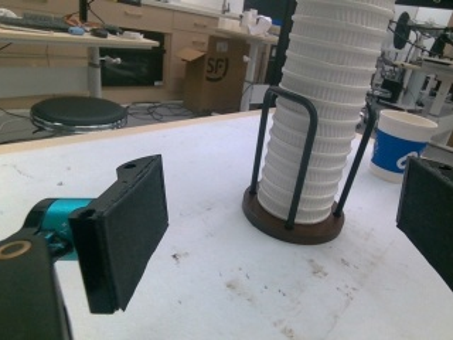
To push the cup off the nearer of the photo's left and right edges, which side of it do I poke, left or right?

Left

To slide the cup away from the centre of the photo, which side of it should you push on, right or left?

Left

